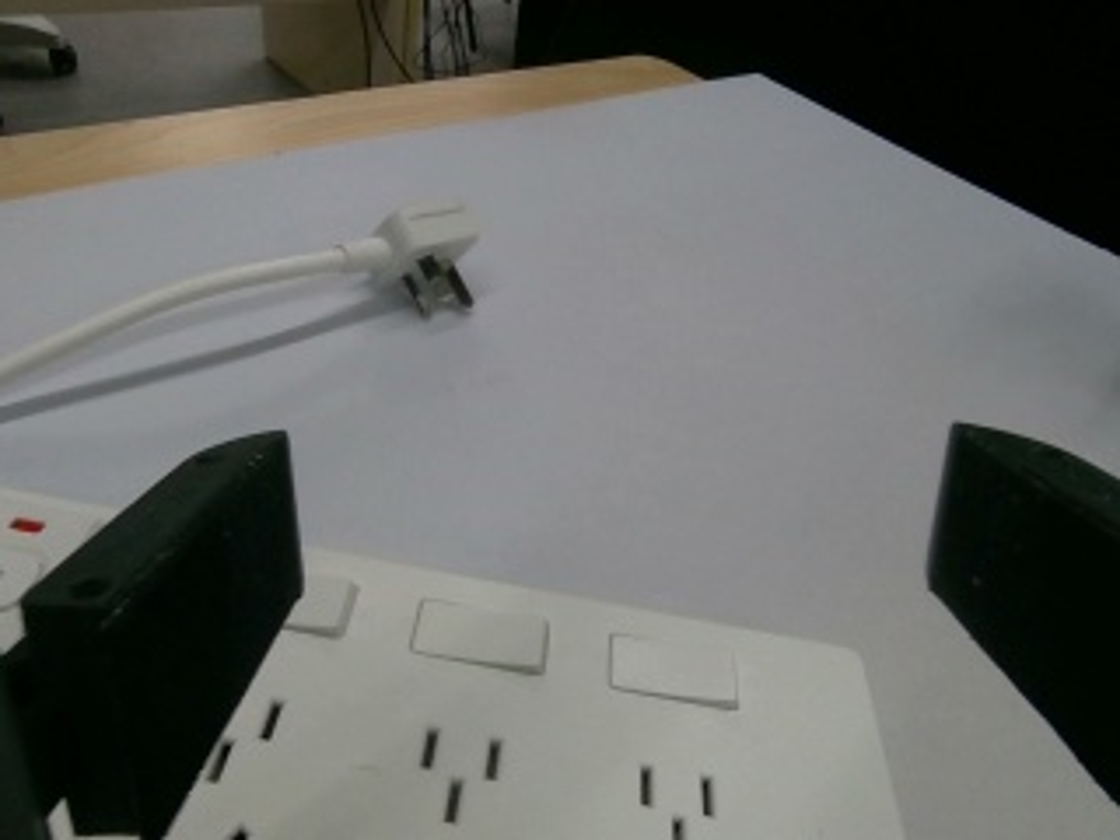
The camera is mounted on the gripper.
<question>What's the 3D distance the plug at column 428, row 232 to the switch at column 470, row 635 in cm? Just the number.</question>
<answer>15.4</answer>
<question>how long the switch at column 470, row 635 is in cm? Just the number.</question>
<answer>2.8</answer>
<question>Tell me how wide the switch at column 470, row 635 is. Measure in cm. Just the number.</question>
<answer>1.2</answer>
